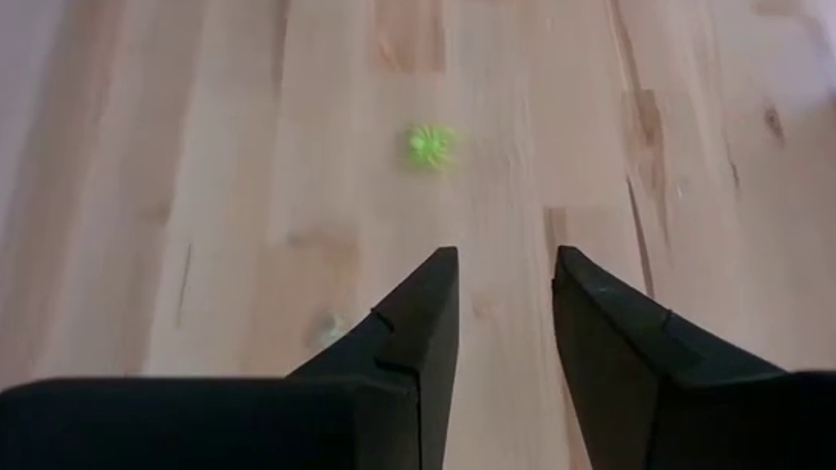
- the lime-green spider located at (432, 139) physical width: 20 mm.
